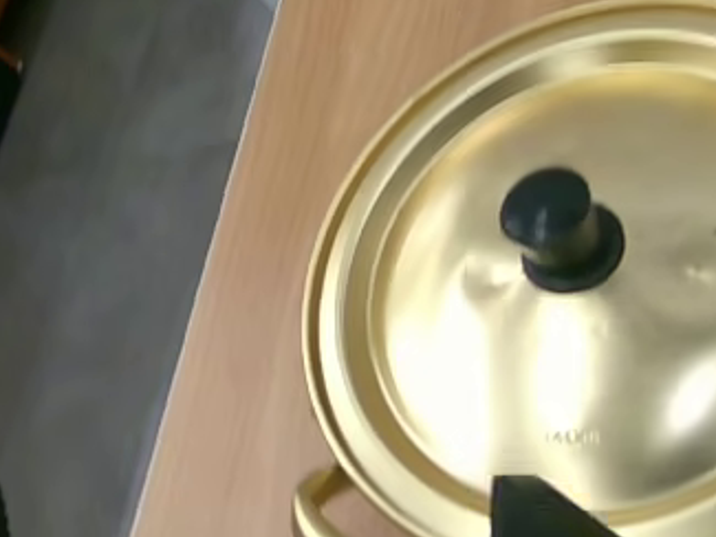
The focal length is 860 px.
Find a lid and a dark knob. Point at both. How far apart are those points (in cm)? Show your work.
Lid: at (631, 267), depth: about 22.0 cm
Dark knob: at (569, 238), depth: about 20.7 cm
Gap in the image plane: about 2.0 cm
Depth gap = 22.0 - 20.7 = 1.3 cm
Distance = sqrt(gap in the image plane^2 + depth gap^2) = sqrt(2.0^2 + 1.3^2) = 2.4 cm
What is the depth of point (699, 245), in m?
0.214
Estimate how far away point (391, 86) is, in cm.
40.0
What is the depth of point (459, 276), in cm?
24.8
